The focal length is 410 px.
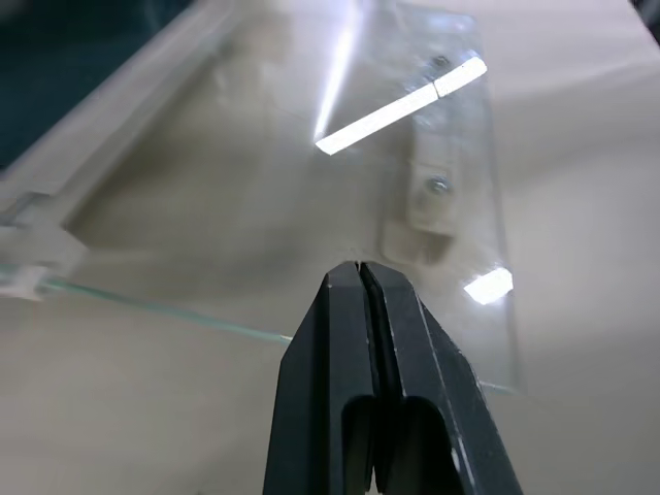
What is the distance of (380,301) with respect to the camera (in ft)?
0.240

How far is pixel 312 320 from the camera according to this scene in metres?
0.072

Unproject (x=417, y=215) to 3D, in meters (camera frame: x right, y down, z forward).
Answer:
(0.038, -0.015, 0.176)

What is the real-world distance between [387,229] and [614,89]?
208 millimetres

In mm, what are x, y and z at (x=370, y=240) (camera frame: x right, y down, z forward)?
(17, -3, 168)

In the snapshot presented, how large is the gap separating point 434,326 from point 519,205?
0.134 metres

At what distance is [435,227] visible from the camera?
0.173 metres

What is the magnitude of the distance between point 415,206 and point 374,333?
0.120 meters

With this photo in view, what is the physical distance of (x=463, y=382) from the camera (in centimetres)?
6.3

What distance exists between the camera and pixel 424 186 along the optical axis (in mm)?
186

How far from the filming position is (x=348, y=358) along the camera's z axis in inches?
2.36

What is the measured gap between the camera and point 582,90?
25.8cm

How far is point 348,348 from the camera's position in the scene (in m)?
0.062

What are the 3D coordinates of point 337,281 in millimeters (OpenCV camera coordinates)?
(2, 6, 80)

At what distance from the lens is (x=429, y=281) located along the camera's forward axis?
15.8 centimetres
